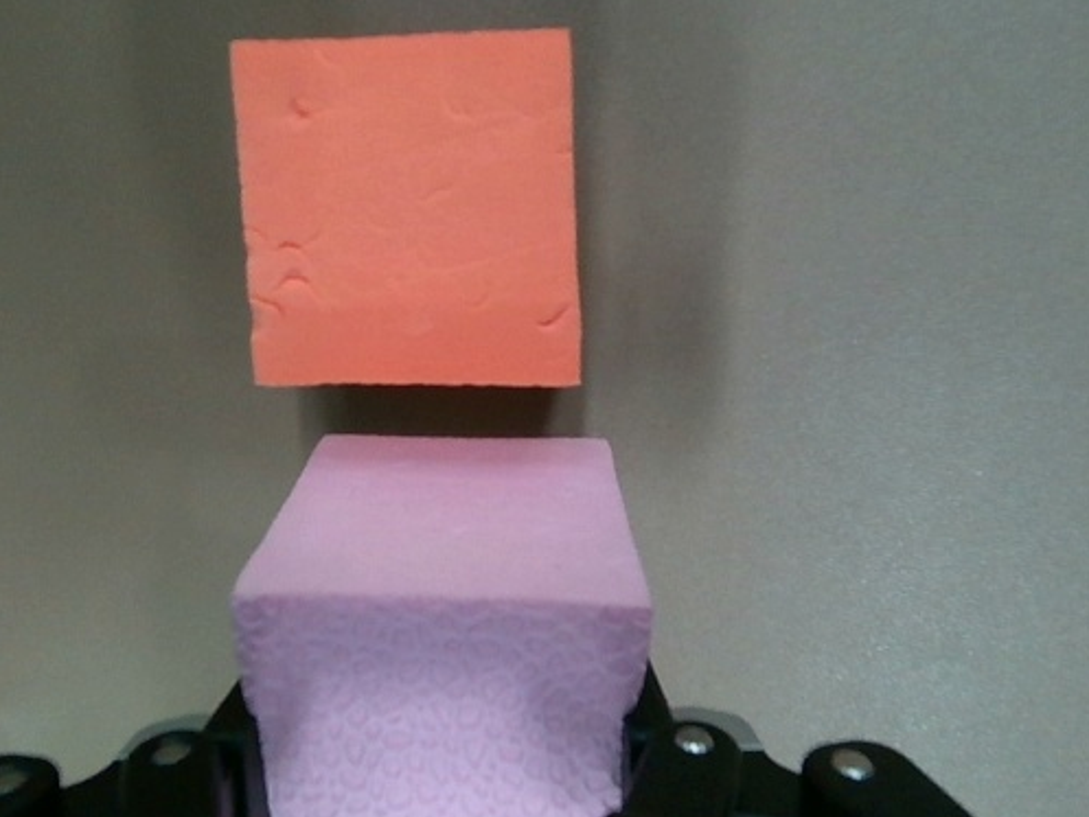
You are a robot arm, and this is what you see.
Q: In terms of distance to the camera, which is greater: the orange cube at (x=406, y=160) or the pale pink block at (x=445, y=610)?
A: the orange cube
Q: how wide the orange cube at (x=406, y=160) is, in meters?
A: about 0.062 m
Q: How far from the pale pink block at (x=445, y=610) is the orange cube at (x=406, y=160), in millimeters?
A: about 79 mm
